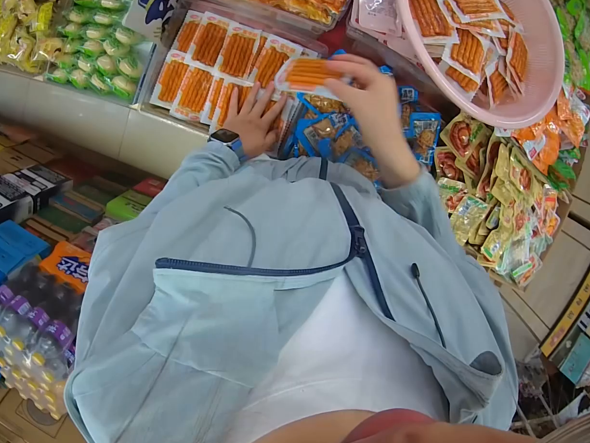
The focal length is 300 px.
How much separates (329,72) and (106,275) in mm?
349

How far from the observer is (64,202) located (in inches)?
36.42

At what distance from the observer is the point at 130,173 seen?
1342 mm

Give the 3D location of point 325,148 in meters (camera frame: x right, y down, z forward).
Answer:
(0.056, -0.129, 0.522)

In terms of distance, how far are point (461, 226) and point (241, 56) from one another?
1.930 ft

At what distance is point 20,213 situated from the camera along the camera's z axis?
713 millimetres

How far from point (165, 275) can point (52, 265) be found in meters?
0.73

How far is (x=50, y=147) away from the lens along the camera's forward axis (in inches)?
46.87

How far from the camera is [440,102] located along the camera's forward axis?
22.57 inches

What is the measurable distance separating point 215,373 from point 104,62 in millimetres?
643

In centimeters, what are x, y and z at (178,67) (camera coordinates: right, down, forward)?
(-22.1, -30.5, 49.9)

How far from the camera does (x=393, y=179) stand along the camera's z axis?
1.178ft

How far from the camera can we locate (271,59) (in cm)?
51.0

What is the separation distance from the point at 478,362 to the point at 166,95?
617 millimetres

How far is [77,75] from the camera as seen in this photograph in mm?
477

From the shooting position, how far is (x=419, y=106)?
526mm

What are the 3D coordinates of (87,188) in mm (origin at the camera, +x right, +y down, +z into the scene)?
(-906, -142, 1075)
